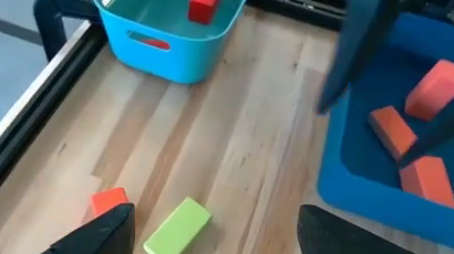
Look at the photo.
If the teal bin near (x=124, y=31) were pushed to the right in the image, would it end up nearer the photo's centre?
[A] yes
[B] no
[A] yes
Would a person facing the camera need to reach to their right to get the teal bin near (x=124, y=31)?
[A] yes
[B] no
[A] yes
